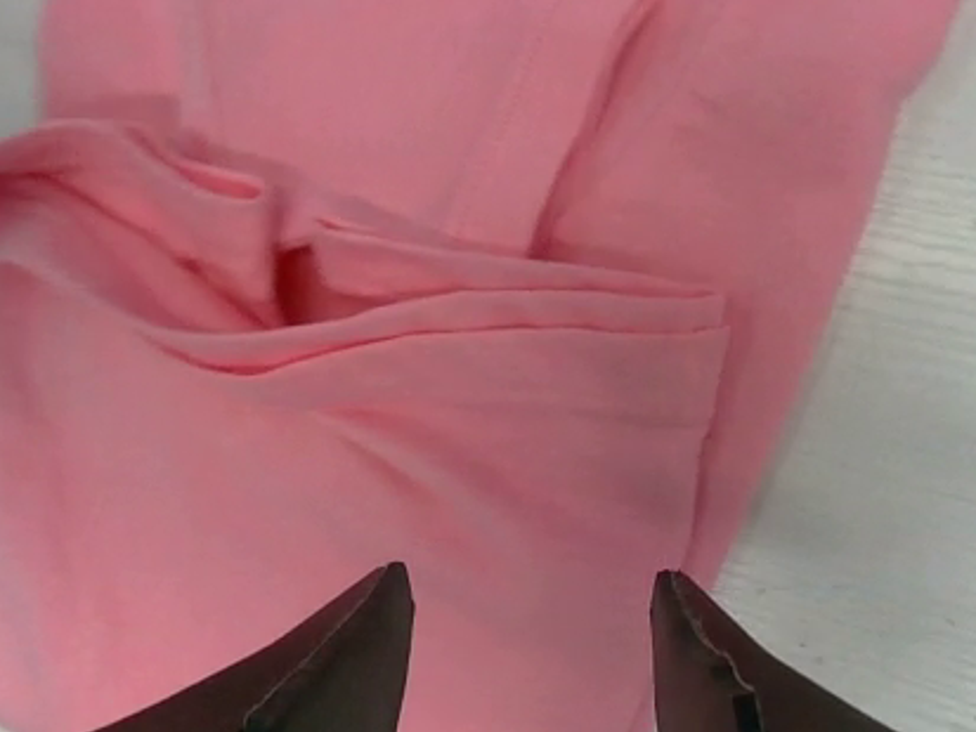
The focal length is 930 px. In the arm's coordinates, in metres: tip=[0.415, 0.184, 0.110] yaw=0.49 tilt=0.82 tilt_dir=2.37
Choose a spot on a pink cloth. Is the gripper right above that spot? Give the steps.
Pink cloth: at (417, 239)
Going straight down, the gripper lands at: (652, 518)
Error right in the image ~ -0.060 m
Error up in the image ~ 0.070 m
Image right, in the arm's axes = (cos(yaw), sin(yaw)) = (cos(0.49), sin(0.49)) = (0.882, 0.471)
Image up, in the arm's axes = (-sin(yaw), cos(yaw)) = (-0.471, 0.882)
Move = error right * image right + error up * image up = -0.060 * (0.882, 0.471) + 0.070 * (-0.471, 0.882) = (-0.086, 0.033) m
Goal = tip + move = (0.415, 0.184) + (-0.086, 0.033) = (0.329, 0.217) m
Length of the move = sqrt((-0.086)**2 + 0.033**2) = 0.092 m
Lined up (within 0.02 m)? 0.092 >= 0.02, so no
